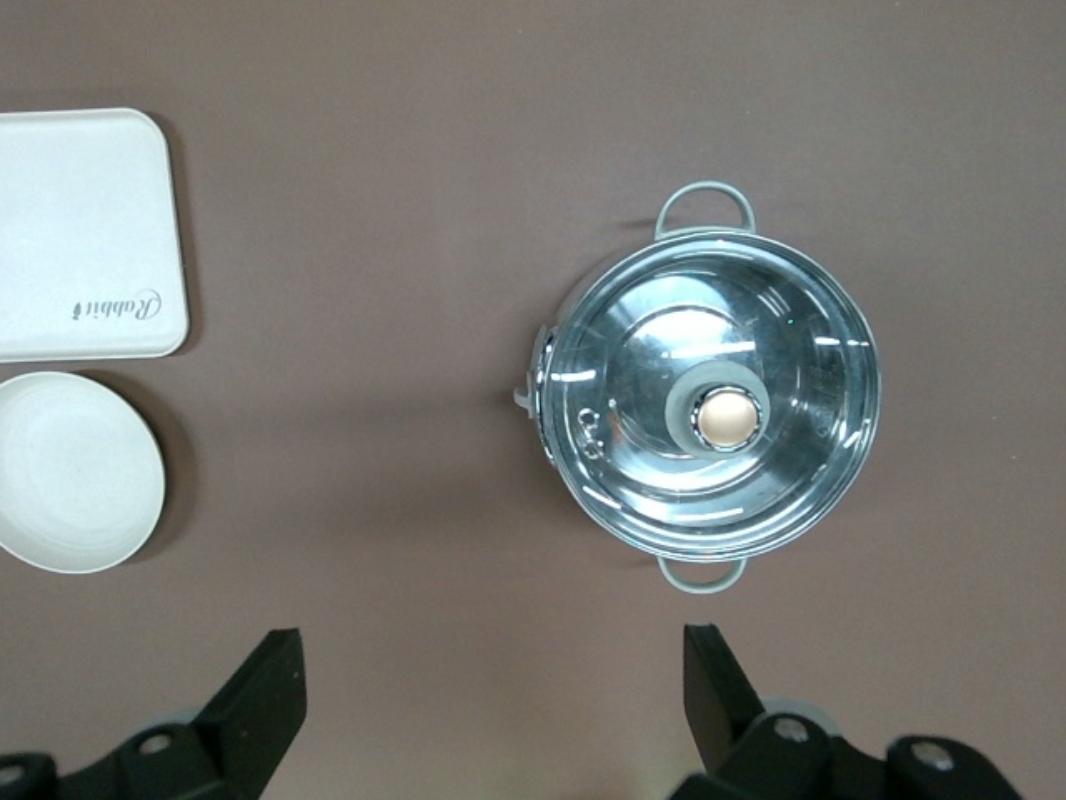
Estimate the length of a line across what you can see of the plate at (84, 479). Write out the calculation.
Real size: about 19.4 cm
Opposite edges: (82, 377), (82, 572)
Size in pixels = 572 - 377 = 195 px
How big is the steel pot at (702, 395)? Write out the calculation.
Real size: about 24.3 cm
Opposite edges: (588, 514), (829, 273)
Size in pixels = sqrt((829 - 588)^2 + (514 - 273)^2) = 341 px
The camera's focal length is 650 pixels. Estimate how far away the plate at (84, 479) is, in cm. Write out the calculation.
Distance from the camera = focal length * real size / size in pixels = 650 * 19.4 / 195 = 64.7 cm
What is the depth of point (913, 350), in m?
0.58
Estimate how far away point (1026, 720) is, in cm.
63.6
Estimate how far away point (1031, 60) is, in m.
0.53
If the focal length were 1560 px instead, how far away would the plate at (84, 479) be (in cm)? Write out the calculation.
Distance from the camera = focal length * real size / size in pixels = 1560 * 19.4 / 195 = 155.2 cm
